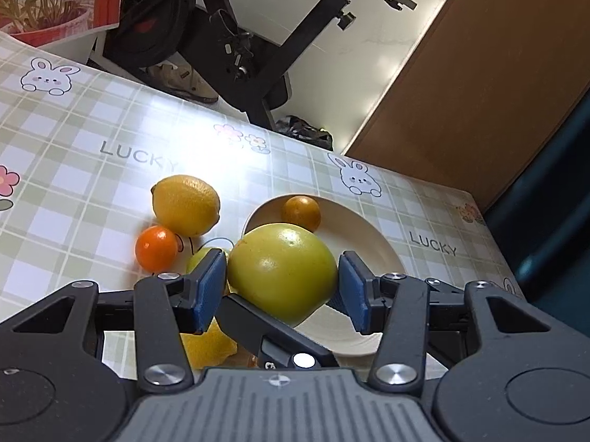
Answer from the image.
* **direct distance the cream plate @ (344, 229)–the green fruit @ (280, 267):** 0.304 m
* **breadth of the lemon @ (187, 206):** 0.058 m
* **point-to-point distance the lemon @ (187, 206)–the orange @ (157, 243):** 0.041 m
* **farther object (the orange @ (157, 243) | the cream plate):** the cream plate
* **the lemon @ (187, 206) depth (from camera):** 0.315 m
